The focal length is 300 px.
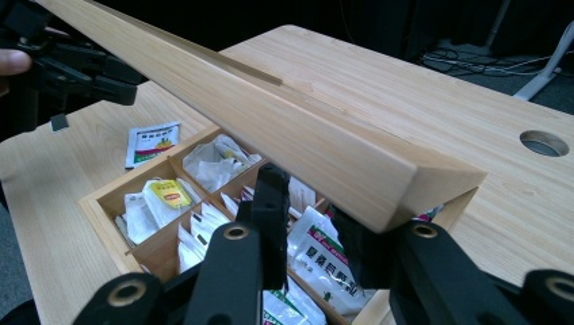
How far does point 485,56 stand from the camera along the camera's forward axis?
77.64 inches

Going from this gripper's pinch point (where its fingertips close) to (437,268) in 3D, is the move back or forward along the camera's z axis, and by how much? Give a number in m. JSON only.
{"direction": "back", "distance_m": 0.056}

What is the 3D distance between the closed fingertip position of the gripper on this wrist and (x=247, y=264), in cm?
5.8

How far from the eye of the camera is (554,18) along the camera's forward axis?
1771 mm

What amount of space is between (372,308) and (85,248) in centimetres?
28.1

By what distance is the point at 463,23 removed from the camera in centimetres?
201.4

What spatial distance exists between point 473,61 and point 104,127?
221.0 cm

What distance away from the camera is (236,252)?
6.2cm

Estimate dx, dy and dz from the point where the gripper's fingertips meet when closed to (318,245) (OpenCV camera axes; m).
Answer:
(0.013, 0.050, 0.089)

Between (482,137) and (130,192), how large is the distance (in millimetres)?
409

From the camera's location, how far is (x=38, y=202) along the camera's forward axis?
0.34 metres

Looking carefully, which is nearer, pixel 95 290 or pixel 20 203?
pixel 95 290

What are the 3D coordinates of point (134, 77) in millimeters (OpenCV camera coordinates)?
(-191, -106, 369)

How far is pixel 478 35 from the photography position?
202.3cm

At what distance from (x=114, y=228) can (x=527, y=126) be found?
0.48 m

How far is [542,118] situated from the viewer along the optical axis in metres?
0.39

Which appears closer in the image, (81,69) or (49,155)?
(81,69)

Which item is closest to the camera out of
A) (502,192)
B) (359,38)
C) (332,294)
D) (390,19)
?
(332,294)

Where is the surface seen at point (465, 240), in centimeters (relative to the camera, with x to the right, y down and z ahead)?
(16.8, 7.3, 27.5)

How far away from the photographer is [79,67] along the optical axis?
33.2 cm

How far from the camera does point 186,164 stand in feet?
0.90

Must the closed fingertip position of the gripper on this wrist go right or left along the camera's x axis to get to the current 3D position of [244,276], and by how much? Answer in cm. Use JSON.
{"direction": "left", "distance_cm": 1.7}

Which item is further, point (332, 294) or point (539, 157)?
point (539, 157)

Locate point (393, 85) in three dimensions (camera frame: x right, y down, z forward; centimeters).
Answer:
(17.2, -12.3, 47.2)

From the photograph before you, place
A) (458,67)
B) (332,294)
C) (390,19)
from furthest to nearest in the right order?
(458,67), (390,19), (332,294)

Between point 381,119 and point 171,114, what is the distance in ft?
1.02

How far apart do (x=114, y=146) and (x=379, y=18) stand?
1634 mm
